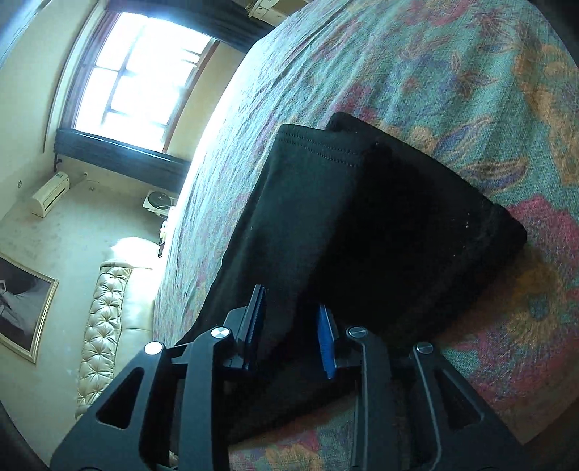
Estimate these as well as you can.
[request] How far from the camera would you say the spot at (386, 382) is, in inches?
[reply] 1.9 in
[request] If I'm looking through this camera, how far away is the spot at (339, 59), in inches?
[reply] 6.7 in
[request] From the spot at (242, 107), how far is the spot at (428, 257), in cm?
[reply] 53.9 cm
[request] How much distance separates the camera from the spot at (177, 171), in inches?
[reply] 107.6 in
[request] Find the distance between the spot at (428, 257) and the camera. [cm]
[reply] 7.5 cm
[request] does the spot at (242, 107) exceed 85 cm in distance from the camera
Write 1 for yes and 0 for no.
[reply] 0
